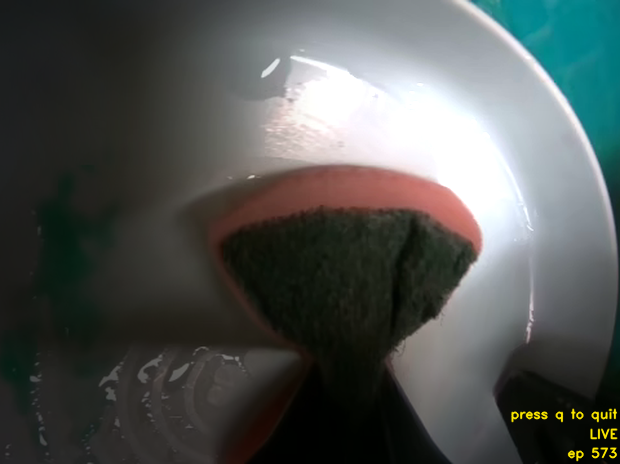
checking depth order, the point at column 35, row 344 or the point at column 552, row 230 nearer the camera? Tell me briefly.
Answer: Should be the point at column 35, row 344.
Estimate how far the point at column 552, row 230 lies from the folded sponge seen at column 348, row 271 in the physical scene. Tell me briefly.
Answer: Best guess: 69 millimetres.
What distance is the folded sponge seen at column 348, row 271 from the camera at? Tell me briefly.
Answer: Looks like 88 millimetres.
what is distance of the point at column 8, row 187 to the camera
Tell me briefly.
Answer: 83 millimetres, roughly.
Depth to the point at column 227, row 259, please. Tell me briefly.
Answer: Close to 93 millimetres.
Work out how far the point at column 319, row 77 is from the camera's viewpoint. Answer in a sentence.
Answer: I'd estimate 91 millimetres.
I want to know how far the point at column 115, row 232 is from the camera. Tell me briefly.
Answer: Somewhere near 90 millimetres.
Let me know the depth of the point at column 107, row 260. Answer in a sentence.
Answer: It's about 91 millimetres away.
